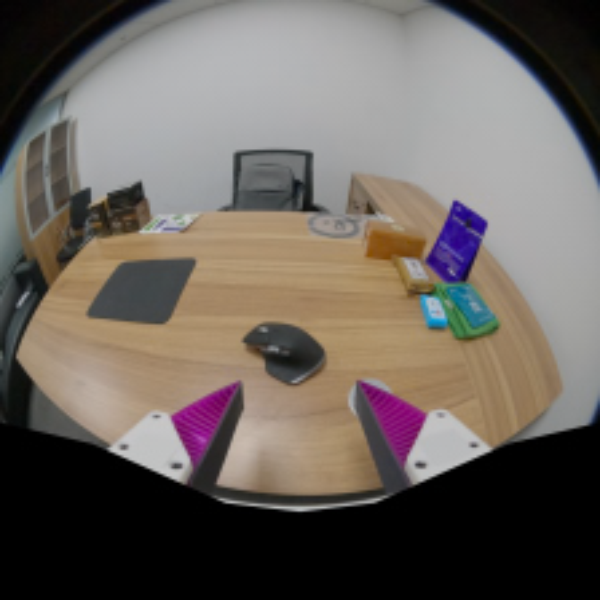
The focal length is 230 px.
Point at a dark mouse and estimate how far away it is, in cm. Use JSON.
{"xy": [290, 354], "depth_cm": 30.6}
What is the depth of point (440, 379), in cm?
32.2
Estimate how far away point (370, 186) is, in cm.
109.3
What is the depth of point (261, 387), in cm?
30.9
